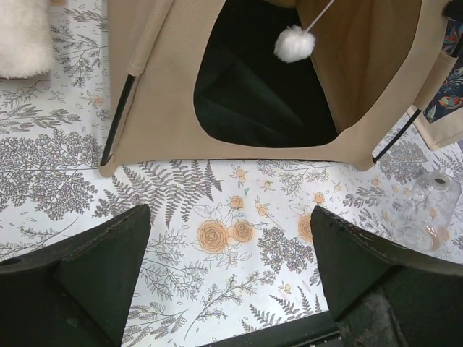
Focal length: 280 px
The sideways correction needed to align the end effector with the white pom-pom @ (294, 45) is 7 cm to the right.
The axial distance from the jaws to the tent @ (203, 90) is 29 cm.
The fingertips would draw level with the white pom-pom @ (294, 45) after a forward move of 24 cm.
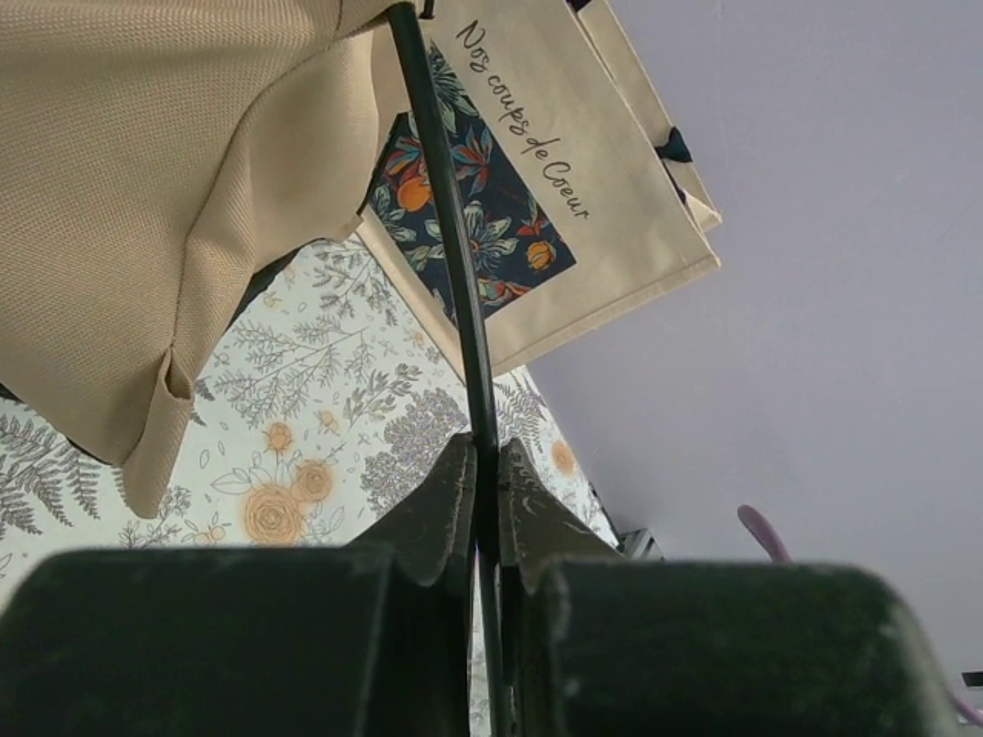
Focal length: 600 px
The sideways correction needed to align the end effector with the tan fabric @ (186, 138) is 7 cm to the left.
The axial distance from the jaws to the tote bag @ (585, 215) is 34 cm.
The fingertips would draw level with the tan fabric @ (186, 138) after a forward move of 4 cm.
